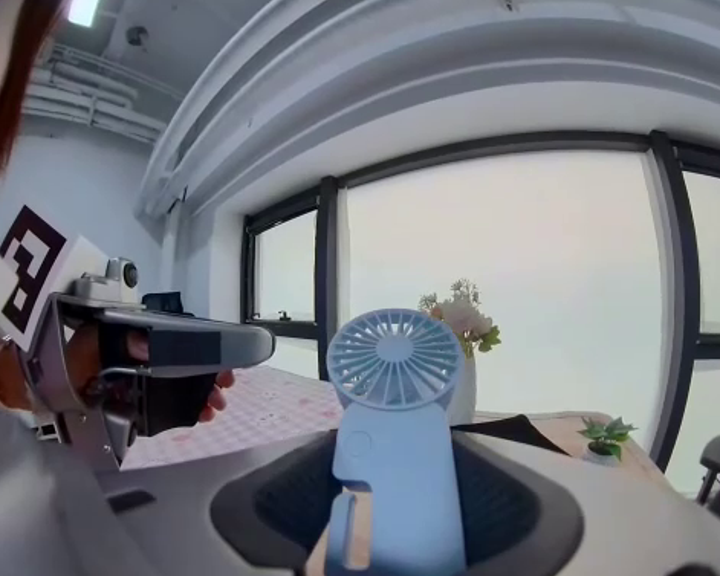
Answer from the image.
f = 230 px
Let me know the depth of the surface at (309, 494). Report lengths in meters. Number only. 0.07
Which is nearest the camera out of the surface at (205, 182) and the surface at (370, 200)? surface at (370, 200)
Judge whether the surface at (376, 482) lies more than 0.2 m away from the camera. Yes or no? No.
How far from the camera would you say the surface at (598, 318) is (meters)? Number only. 0.62
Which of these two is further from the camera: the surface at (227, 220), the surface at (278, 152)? surface at (227, 220)
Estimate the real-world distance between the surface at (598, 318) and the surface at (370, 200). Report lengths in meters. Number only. 1.25
